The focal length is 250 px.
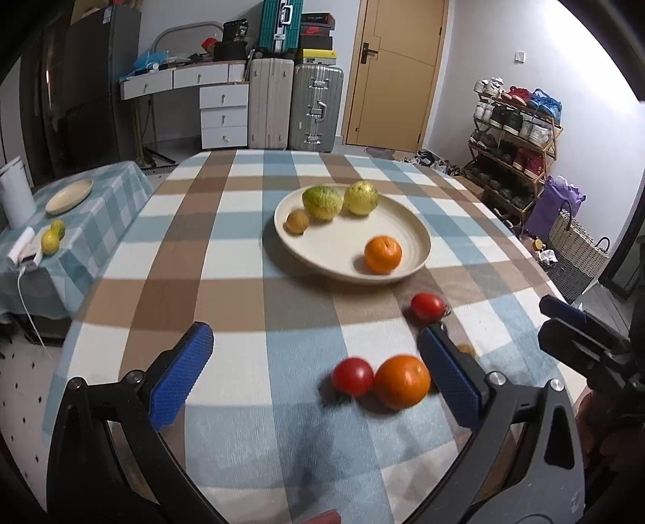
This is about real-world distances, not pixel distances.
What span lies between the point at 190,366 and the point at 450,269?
1.012 feet

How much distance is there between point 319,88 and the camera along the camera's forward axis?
1451 millimetres

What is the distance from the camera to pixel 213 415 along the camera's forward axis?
0.455 feet

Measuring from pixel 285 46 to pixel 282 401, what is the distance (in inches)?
74.51

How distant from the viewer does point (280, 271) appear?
0.260 m

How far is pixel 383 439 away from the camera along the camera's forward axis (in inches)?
5.39

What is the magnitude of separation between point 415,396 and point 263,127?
181.3 cm

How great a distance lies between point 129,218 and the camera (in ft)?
2.245

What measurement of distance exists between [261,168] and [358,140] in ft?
7.077

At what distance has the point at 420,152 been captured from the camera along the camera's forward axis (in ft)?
7.256

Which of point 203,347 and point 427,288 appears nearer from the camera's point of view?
point 203,347

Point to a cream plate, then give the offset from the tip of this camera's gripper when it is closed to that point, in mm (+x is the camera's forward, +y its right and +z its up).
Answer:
(411, 226), offset (201, 135, 72)

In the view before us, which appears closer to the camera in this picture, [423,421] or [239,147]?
[423,421]

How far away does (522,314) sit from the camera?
23.7 cm

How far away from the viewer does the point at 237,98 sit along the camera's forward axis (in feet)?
4.618

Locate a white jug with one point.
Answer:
(14, 198)

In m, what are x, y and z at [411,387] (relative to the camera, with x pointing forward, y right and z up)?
(0.139, 0.064, -0.090)

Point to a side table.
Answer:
[101,210]

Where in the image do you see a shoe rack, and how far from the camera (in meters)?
(512, 133), 1.077 meters

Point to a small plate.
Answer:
[69,196]

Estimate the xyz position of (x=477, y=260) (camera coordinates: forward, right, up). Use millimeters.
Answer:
(315, 242, -13)

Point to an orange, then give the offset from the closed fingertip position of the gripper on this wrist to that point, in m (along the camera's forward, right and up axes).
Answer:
[382,254], offset (0.121, 0.069, 0.033)

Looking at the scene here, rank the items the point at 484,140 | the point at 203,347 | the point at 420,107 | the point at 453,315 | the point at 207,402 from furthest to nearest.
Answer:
the point at 420,107 > the point at 484,140 > the point at 453,315 > the point at 207,402 > the point at 203,347
